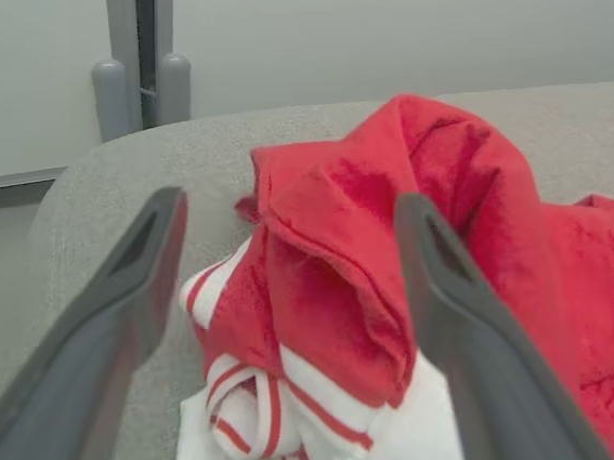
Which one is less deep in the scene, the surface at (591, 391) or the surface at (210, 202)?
The surface at (591, 391)
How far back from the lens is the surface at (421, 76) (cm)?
81.7 cm
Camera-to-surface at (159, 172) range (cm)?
34.4 cm
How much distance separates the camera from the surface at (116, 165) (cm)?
35.5 cm
